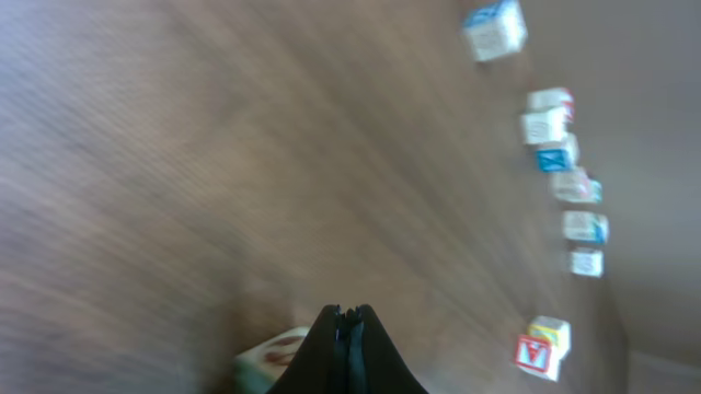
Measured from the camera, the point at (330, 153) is 17.3 cm away.
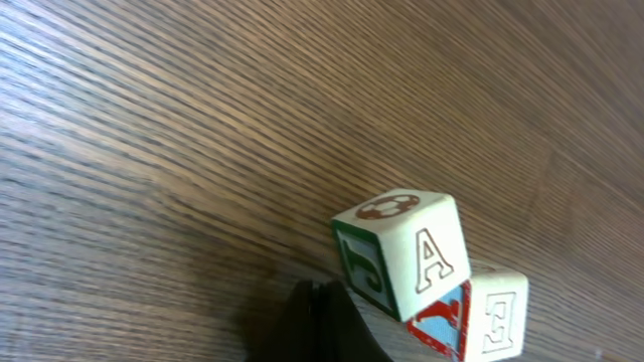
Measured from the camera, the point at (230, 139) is 10.1 cm away.
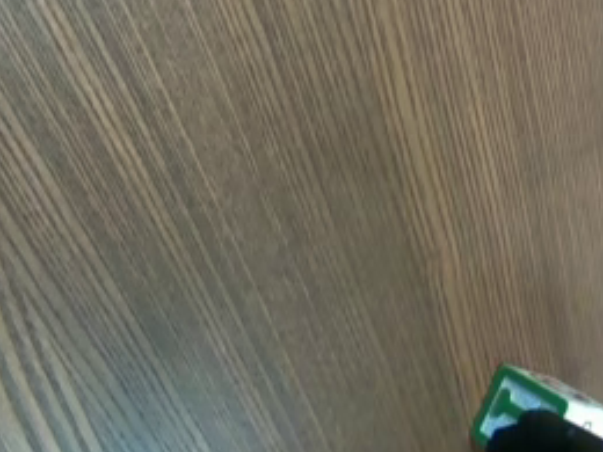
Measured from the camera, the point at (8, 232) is 17.8 cm away.
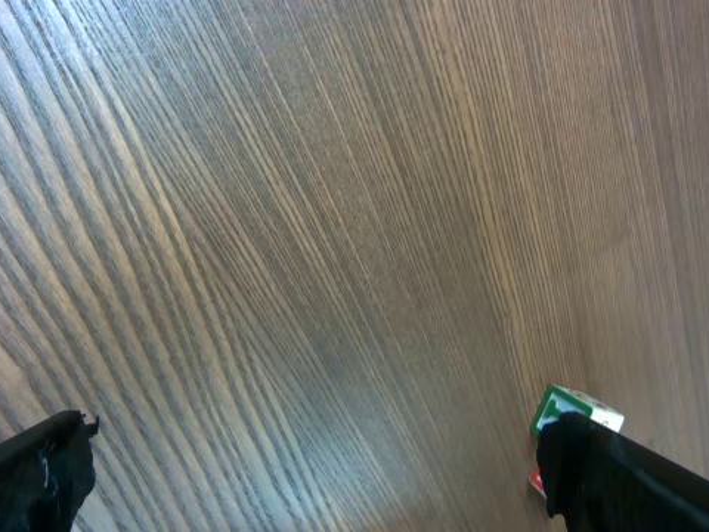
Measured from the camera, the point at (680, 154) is 29.0 cm away.
